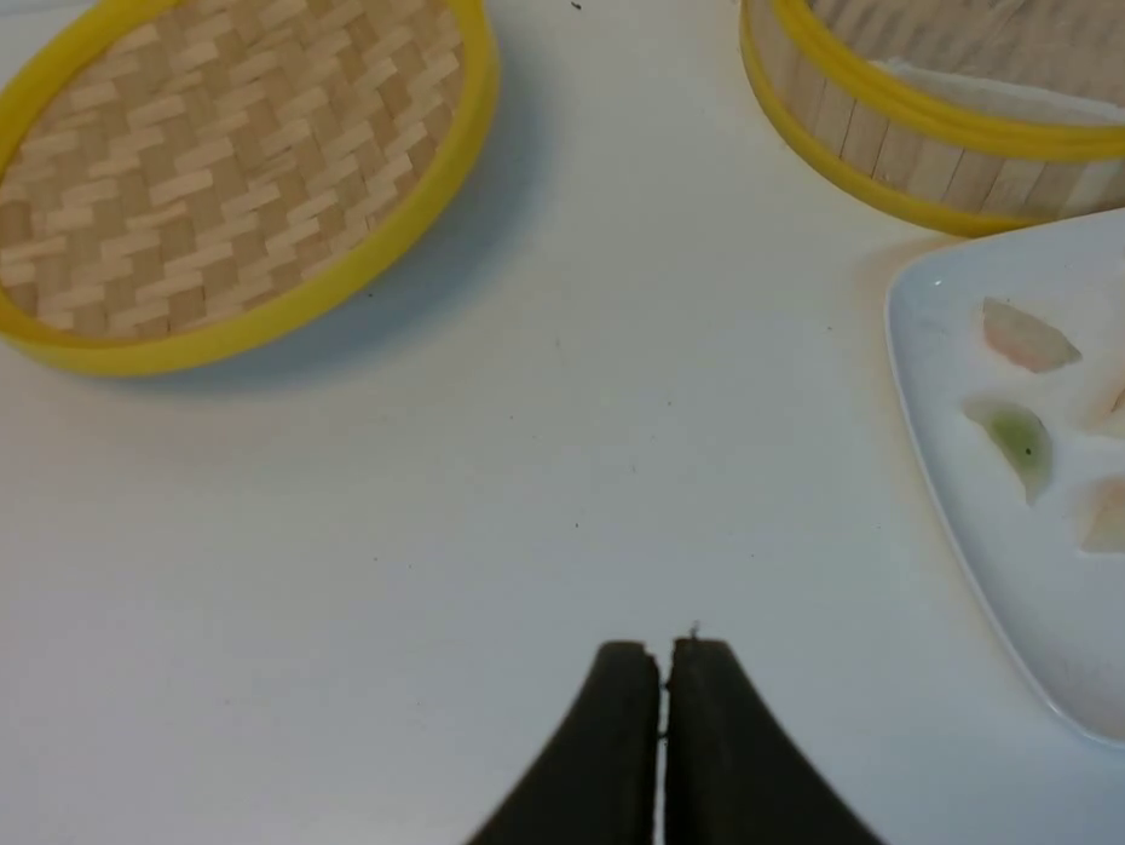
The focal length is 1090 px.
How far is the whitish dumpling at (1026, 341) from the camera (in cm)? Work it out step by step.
Physical size ~ 4.4 cm
Edges: (982, 319), (1069, 362)
Size in pixels = sqrt((1069 - 982)**2 + (362 - 319)**2) = 97 px
Depth = focal length * physical size / size in pixels = 1090 * 4.4 / 97 = 49.4 cm
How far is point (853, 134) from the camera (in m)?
0.508
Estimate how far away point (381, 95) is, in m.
0.504
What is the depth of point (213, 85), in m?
0.542
